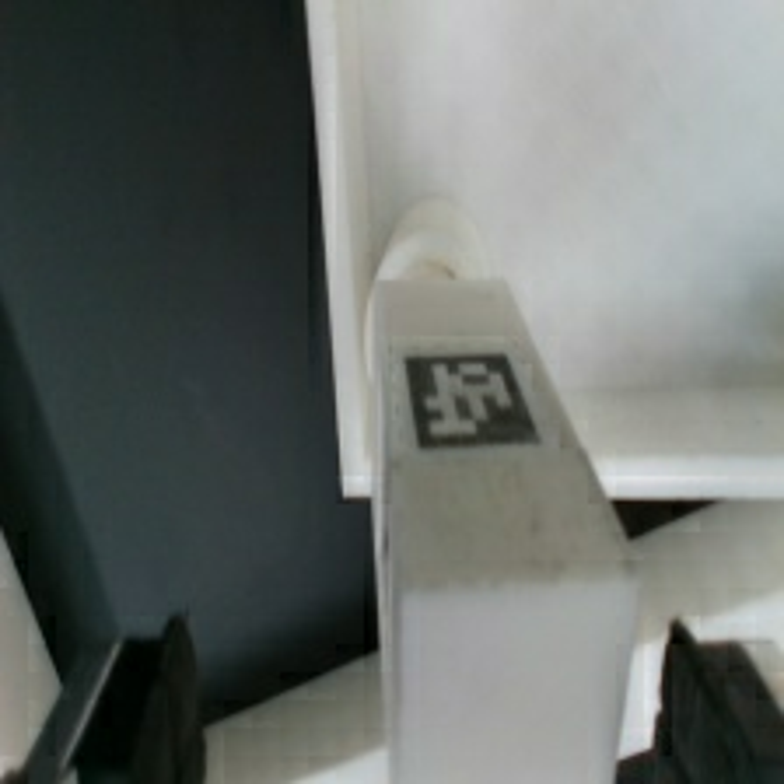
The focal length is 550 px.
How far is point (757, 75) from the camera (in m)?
0.145
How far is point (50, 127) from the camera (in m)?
0.179
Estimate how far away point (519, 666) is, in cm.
7.7
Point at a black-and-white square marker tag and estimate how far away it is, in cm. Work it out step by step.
Location: (456, 400)
Edge pixels: (412, 403), (520, 399)
Apparent size = √((520 − 412)² + (403 − 399)²) = 108 px
Actual size ≈ 2.0 cm
Distance = focal length × actual size / apparent size = 550 × 2.0 / 108 = 10.2 cm
